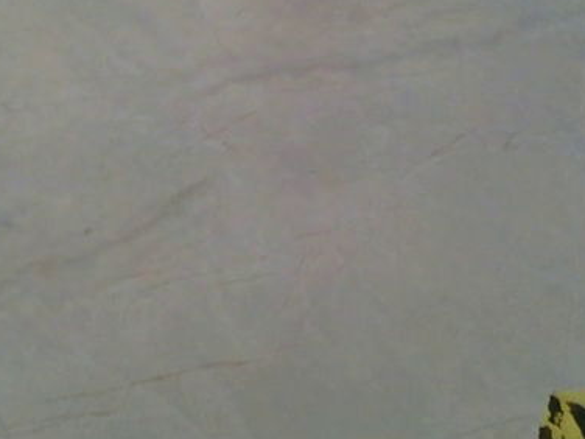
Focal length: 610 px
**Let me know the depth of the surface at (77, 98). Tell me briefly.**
In this image, the depth of the surface at (77, 98) is roughly 9.7 inches.

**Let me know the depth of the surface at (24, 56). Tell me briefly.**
In this image, the depth of the surface at (24, 56) is roughly 10.3 inches.

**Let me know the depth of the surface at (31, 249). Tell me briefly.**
In this image, the depth of the surface at (31, 249) is roughly 7.9 inches.

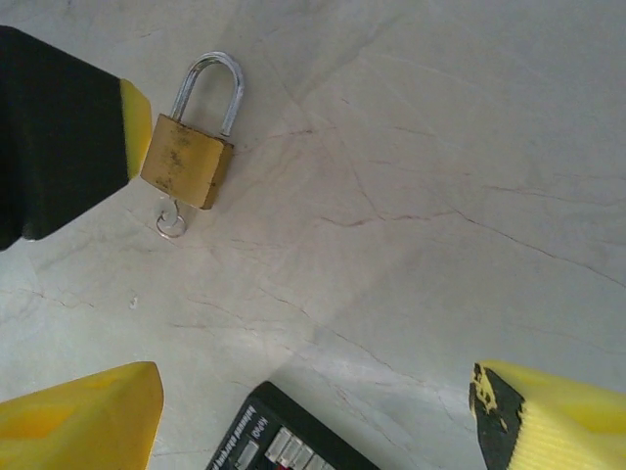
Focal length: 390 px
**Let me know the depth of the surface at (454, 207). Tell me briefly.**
In this image, the depth of the surface at (454, 207) is roughly 7.0 inches.

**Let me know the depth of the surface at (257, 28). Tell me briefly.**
In this image, the depth of the surface at (257, 28) is roughly 8.1 inches.

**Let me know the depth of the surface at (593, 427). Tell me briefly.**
In this image, the depth of the surface at (593, 427) is roughly 2.8 inches.

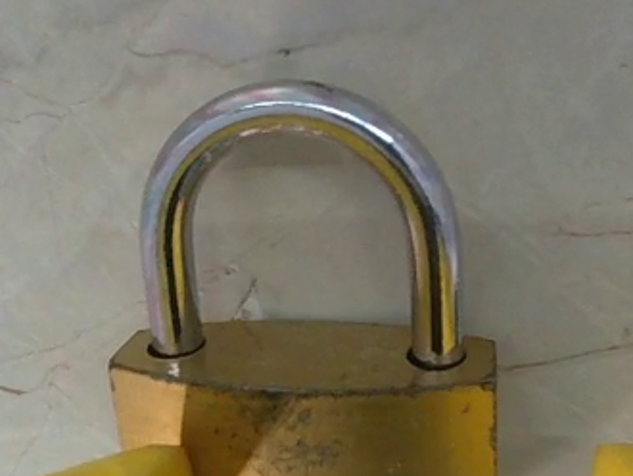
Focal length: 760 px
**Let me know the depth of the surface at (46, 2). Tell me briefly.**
In this image, the depth of the surface at (46, 2) is roughly 3.8 inches.

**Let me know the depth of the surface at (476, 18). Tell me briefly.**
In this image, the depth of the surface at (476, 18) is roughly 3.4 inches.

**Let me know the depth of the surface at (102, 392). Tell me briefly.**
In this image, the depth of the surface at (102, 392) is roughly 4.5 inches.

